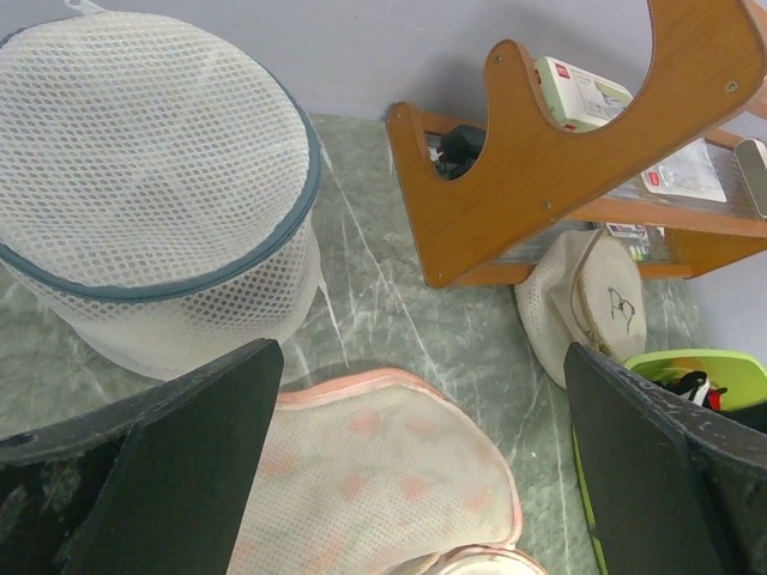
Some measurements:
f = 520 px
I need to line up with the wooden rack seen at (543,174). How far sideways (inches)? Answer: It's 3.0 inches to the right.
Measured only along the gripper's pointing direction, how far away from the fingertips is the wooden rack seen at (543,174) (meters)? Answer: Approx. 0.215 meters.
